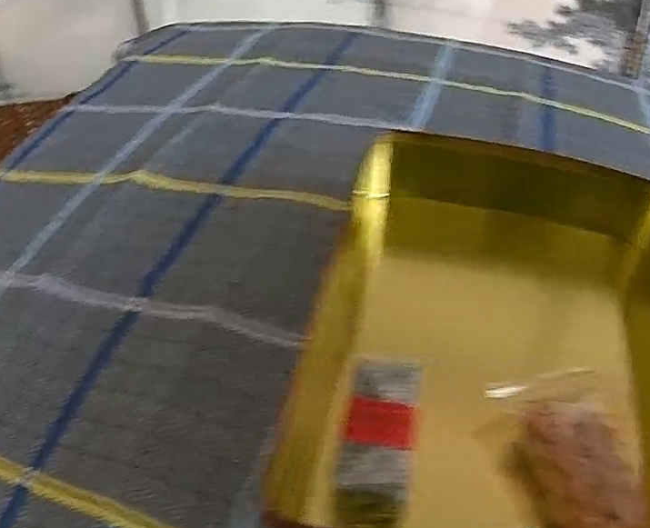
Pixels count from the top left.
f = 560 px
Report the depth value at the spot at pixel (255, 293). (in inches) 11.4 in
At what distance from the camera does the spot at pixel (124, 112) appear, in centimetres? 46.7 cm
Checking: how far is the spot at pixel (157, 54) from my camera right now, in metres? 0.570 m
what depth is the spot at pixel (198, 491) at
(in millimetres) 207 mm
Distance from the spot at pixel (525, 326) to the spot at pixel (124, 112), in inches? 15.0 in
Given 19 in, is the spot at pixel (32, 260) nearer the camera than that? yep
